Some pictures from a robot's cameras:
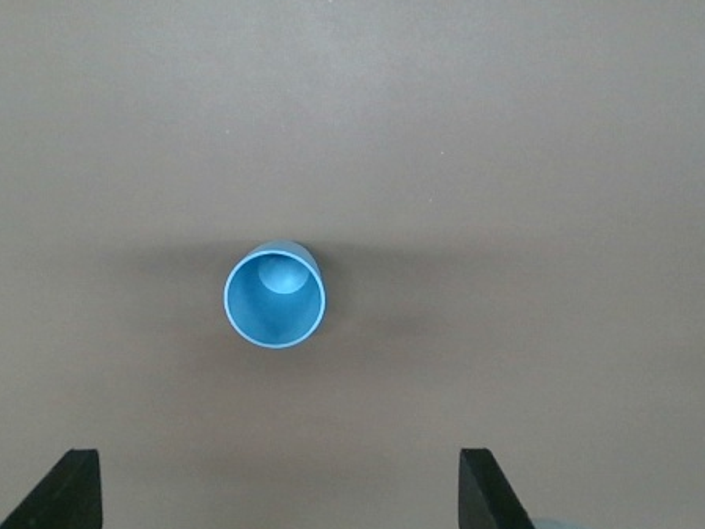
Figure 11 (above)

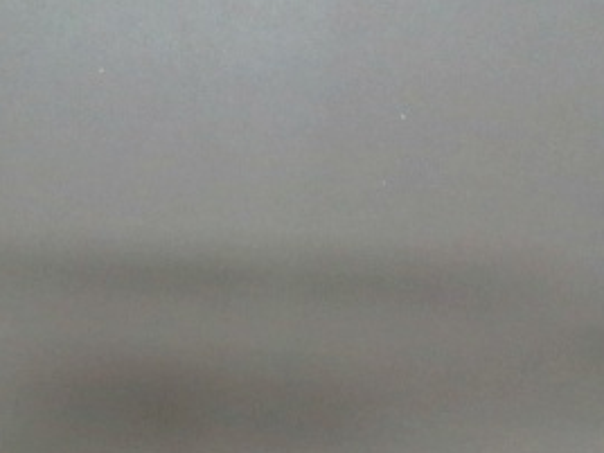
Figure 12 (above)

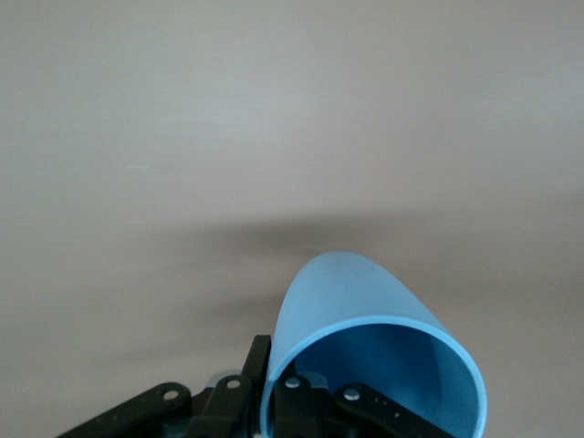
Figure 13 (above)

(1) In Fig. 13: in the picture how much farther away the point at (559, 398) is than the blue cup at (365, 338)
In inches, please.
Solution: 5.1 in
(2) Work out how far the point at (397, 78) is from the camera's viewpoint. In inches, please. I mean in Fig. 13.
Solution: 10.6 in
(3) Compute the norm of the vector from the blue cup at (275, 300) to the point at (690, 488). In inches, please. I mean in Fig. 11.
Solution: 18.5 in
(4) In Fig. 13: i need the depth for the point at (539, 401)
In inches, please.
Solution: 13.3 in
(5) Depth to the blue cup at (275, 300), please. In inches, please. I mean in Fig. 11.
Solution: 22.0 in
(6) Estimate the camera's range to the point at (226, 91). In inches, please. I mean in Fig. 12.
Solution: 21.7 in
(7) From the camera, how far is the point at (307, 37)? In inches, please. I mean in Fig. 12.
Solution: 21.7 in
